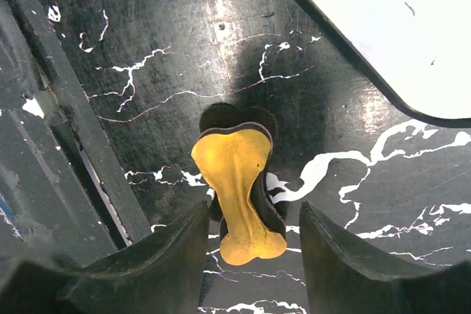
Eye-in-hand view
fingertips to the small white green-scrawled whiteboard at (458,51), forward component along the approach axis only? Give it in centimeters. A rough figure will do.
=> ~3 cm
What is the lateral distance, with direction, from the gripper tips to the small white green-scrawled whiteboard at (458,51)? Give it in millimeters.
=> right by 91 mm
